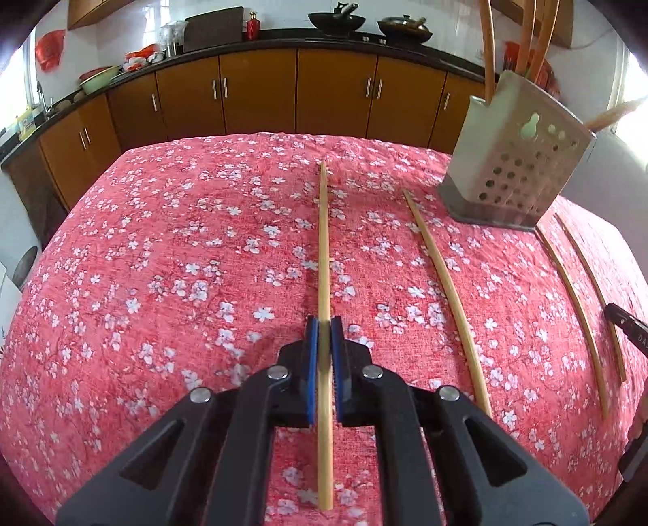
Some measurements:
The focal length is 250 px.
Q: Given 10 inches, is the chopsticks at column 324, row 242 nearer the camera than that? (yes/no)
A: Yes.
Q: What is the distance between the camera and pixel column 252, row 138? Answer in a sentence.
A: It's roughly 10.6 inches from the lens.
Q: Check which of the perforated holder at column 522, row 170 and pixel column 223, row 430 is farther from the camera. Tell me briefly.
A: the perforated holder at column 522, row 170
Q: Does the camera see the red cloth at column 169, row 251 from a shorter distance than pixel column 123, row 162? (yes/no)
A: Yes.
